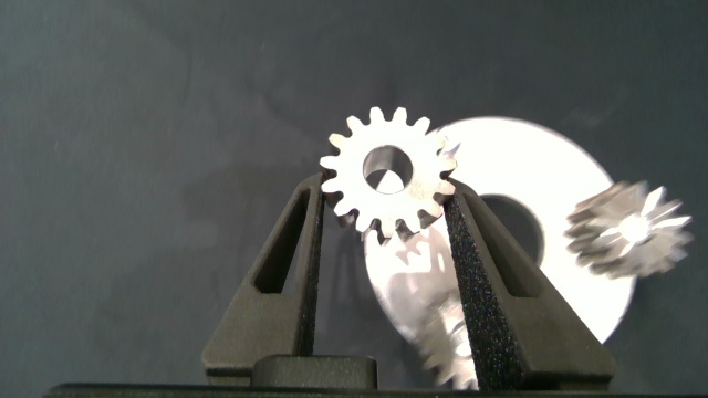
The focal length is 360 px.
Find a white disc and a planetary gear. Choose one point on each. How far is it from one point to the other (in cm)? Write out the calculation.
White disc: at (522, 164), depth ~ 19.5 cm
Planetary gear: at (389, 147), depth ~ 11.0 cm
Difference across the image ~ 8.1 cm
Depth difference = 19.5 - 11.0 = 8.5 cm
Distance = sqrt(difference across the image**2 + depth difference**2) = sqrt(8.1**2 + 8.5**2) = 11.7 cm
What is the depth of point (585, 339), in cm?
6.8
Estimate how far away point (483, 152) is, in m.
0.20
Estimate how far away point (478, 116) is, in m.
0.21
